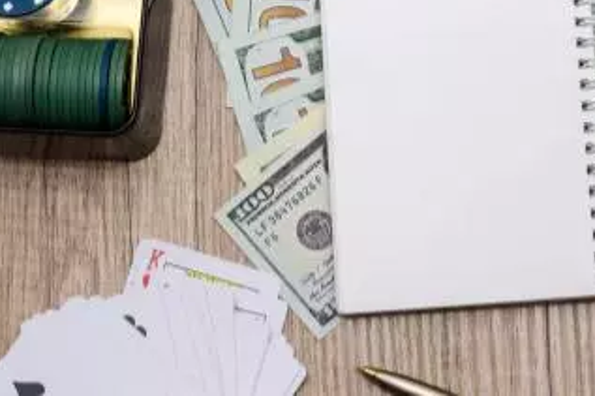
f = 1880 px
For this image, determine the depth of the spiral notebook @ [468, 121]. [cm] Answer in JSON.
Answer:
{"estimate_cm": 74.4}
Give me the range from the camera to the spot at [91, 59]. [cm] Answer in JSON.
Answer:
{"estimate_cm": 72.4}
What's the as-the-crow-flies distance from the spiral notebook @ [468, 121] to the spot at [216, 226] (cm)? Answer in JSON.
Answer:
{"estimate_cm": 10.9}
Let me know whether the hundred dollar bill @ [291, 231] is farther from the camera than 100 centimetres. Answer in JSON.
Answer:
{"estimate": false}
